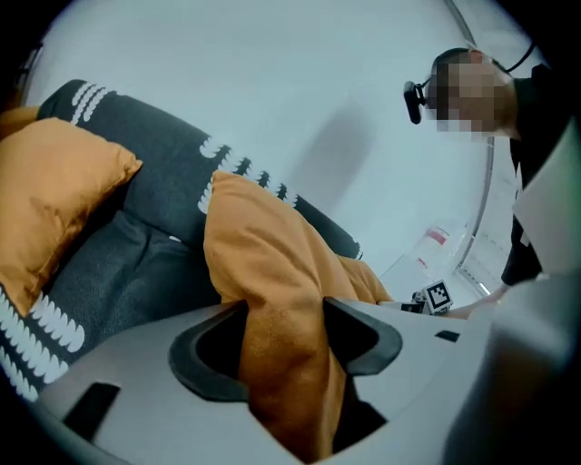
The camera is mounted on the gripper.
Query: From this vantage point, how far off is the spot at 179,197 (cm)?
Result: 28.4 cm
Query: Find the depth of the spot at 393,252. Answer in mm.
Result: 811 mm
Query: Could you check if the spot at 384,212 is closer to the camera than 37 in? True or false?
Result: true
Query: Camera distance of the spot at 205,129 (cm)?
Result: 29.1 cm
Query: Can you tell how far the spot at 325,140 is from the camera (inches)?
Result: 14.8 in
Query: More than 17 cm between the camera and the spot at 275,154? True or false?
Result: true
